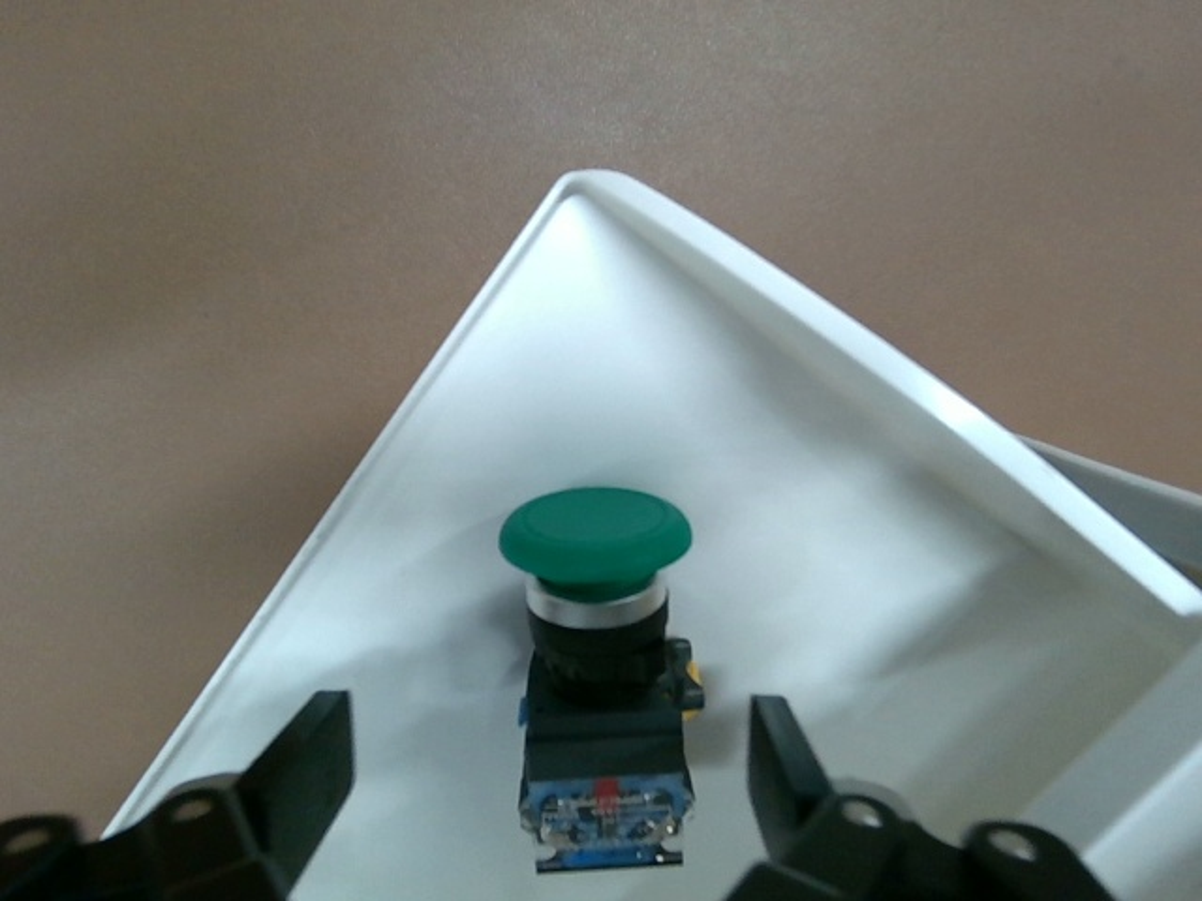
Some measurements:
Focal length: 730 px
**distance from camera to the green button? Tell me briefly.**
The distance between the lens and the green button is 149 mm.

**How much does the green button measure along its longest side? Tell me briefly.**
The estimated length of the green button is 40 mm.

